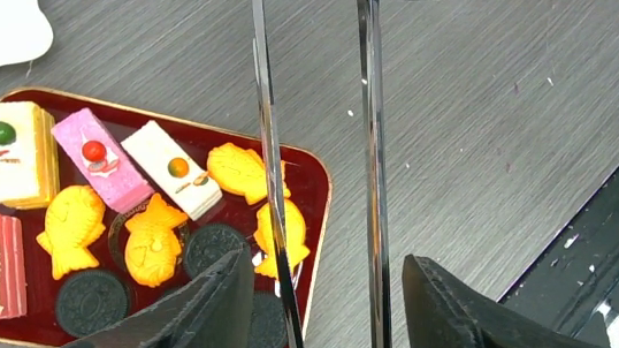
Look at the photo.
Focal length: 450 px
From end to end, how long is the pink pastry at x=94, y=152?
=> about 7.1 cm
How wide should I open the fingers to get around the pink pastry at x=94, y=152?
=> about 2.8 cm
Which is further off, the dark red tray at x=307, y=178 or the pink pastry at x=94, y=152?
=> the dark red tray
